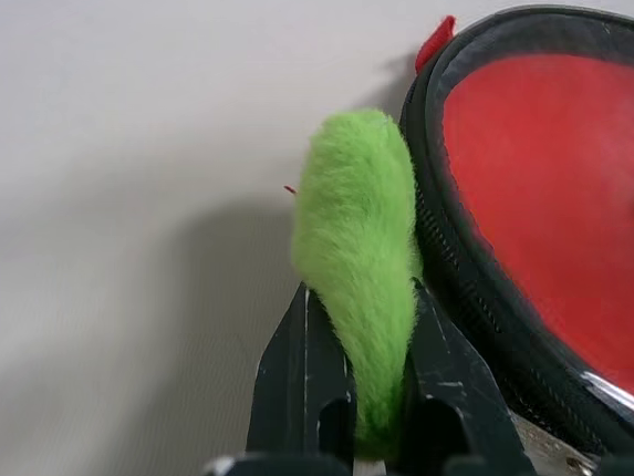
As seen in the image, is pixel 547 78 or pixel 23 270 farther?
pixel 547 78

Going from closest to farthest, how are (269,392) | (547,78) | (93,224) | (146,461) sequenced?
(269,392) → (146,461) → (93,224) → (547,78)

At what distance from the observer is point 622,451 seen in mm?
74

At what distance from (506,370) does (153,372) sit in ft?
0.244

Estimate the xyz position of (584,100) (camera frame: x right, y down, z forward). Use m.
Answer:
(0.094, -0.048, 0.152)

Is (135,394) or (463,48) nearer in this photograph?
(135,394)

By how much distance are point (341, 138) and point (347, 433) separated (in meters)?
0.046

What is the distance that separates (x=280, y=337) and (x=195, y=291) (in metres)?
0.046

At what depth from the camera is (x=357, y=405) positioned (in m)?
0.062

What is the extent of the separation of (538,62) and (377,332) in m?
0.135

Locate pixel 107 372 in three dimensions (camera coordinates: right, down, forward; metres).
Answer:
(-0.046, 0.030, 0.095)

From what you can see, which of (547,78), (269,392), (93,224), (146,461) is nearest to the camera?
(269,392)

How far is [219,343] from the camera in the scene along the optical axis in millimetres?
102

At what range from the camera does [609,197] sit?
0.136m

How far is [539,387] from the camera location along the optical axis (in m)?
0.081

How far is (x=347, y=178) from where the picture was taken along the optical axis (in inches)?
2.84

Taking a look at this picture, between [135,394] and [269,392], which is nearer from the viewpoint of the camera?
[269,392]

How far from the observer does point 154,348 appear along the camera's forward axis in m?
0.100

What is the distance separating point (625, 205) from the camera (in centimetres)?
13.6

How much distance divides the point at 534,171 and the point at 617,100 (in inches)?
2.43

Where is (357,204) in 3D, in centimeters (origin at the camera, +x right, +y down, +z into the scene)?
(0.7, -0.5, 7.1)

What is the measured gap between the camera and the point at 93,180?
0.404 feet

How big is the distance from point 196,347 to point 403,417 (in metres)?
0.056
